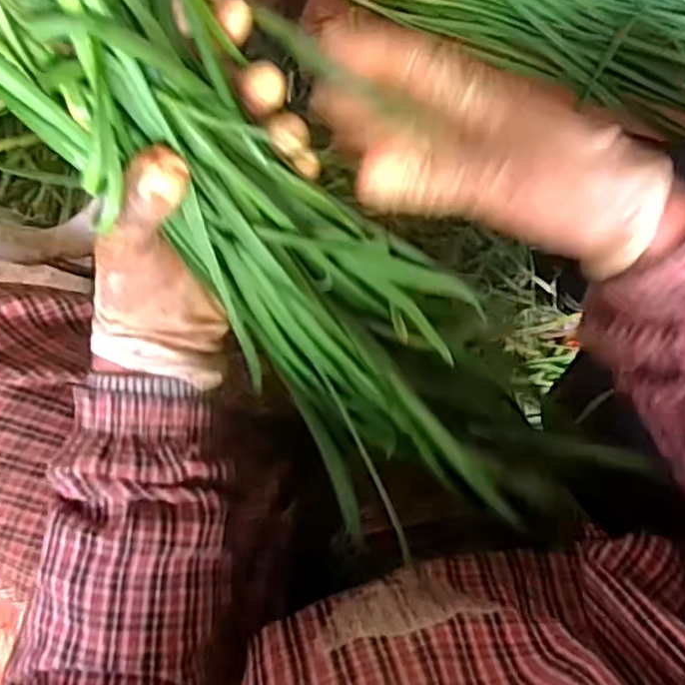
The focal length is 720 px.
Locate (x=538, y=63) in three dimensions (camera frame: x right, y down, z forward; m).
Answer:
(0.161, -0.229, 0.567)

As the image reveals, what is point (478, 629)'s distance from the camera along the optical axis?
334 mm

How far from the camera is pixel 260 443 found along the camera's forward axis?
50.9 cm

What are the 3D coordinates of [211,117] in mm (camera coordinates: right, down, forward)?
(-53, -92, 283)

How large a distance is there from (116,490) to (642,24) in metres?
0.52

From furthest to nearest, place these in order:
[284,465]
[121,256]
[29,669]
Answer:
[284,465] → [29,669] → [121,256]

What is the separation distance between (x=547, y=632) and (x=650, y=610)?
0.04 meters

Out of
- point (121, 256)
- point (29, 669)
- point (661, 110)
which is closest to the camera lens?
point (121, 256)

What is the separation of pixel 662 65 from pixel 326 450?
1.413 feet

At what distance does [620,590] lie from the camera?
344 mm

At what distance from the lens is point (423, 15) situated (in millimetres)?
564

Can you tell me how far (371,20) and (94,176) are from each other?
384 mm

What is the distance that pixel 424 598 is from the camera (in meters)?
0.35

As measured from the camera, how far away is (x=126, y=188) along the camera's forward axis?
0.919ft

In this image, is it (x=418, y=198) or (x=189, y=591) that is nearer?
(x=418, y=198)

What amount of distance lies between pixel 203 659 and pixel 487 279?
0.45 metres

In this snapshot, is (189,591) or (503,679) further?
(189,591)

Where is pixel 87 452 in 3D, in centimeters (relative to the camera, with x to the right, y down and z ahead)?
(-11.6, 4.8, 33.8)

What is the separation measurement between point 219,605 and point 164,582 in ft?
0.12

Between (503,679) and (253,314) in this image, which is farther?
(253,314)

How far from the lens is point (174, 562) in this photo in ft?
1.14

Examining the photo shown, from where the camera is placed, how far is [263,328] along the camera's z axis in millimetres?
352

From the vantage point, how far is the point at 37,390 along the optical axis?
0.41 metres
